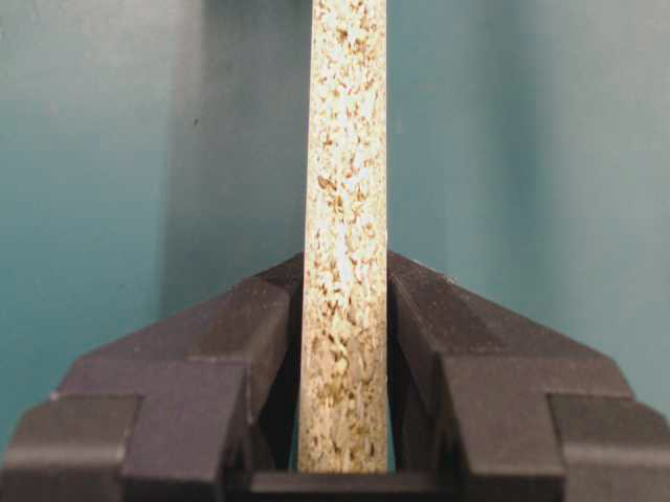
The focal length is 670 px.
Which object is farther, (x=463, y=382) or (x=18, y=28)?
(x=18, y=28)

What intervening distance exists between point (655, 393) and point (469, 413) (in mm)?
120

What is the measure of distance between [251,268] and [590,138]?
0.10 m

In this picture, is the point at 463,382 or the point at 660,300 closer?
the point at 463,382

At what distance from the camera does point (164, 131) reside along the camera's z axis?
0.621ft

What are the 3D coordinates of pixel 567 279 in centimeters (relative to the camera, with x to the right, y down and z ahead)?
(6.6, 0.9, 17.9)

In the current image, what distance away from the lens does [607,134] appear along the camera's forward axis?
0.19 meters

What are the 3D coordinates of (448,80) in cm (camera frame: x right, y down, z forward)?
(3.6, -4.8, 19.1)

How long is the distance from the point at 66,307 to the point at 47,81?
0.220 ft

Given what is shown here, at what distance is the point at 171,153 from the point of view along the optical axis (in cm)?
18.8

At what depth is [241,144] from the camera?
0.19 m

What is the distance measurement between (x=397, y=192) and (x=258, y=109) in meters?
0.05

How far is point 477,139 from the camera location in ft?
0.62

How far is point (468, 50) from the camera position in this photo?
19.3 cm

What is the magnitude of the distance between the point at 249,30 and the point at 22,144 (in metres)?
0.07

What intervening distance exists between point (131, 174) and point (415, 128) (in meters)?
0.08

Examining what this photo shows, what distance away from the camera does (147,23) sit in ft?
0.64

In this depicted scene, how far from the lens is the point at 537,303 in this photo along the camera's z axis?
178mm

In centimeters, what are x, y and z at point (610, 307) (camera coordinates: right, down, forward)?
(7.7, 1.6, 17.8)

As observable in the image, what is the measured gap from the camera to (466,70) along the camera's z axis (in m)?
0.19
